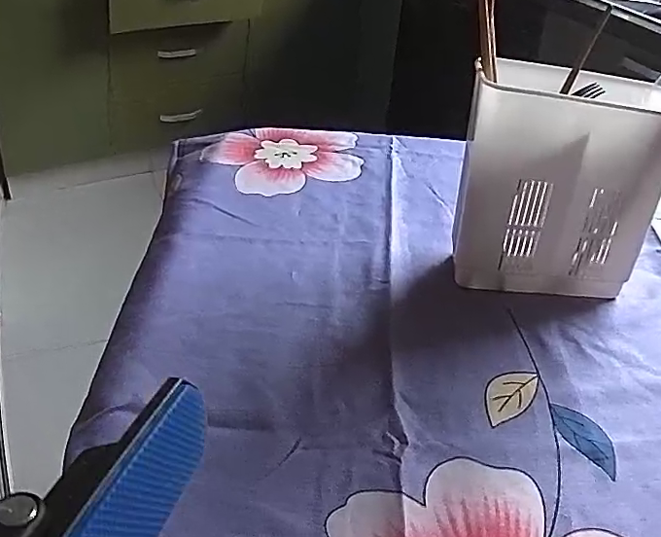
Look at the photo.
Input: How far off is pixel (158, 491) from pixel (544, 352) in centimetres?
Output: Approximately 33.7 cm
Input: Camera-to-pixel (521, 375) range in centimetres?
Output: Approximately 36.7 cm
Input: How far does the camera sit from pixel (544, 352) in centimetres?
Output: Approximately 38.3 cm
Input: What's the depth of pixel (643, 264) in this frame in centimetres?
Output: Approximately 46.8 cm
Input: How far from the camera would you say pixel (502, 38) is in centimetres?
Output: Approximately 136.4 cm
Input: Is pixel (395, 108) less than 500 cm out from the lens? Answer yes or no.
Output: Yes
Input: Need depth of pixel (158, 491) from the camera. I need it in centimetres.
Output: Approximately 9.5 cm
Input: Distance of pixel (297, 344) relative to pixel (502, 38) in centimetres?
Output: Approximately 123.7 cm
